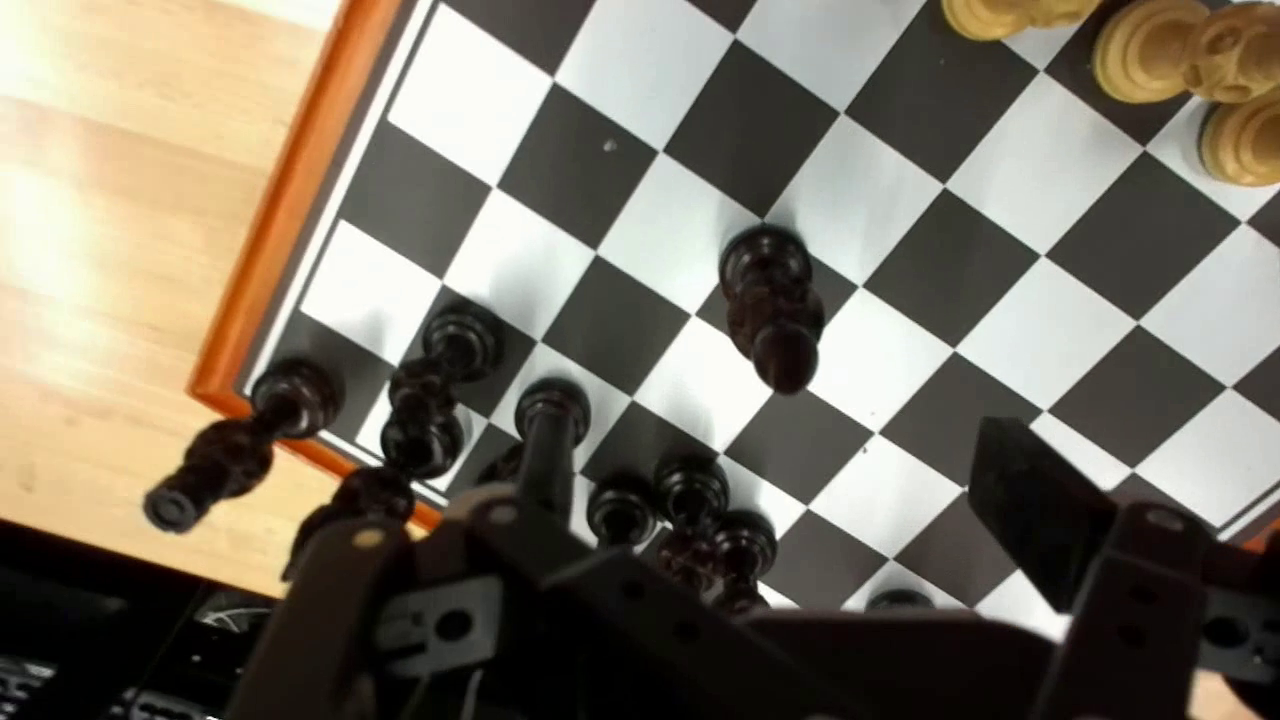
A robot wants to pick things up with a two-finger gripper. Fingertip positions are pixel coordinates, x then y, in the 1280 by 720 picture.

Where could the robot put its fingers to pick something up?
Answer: [[690, 338], [865, 298]]

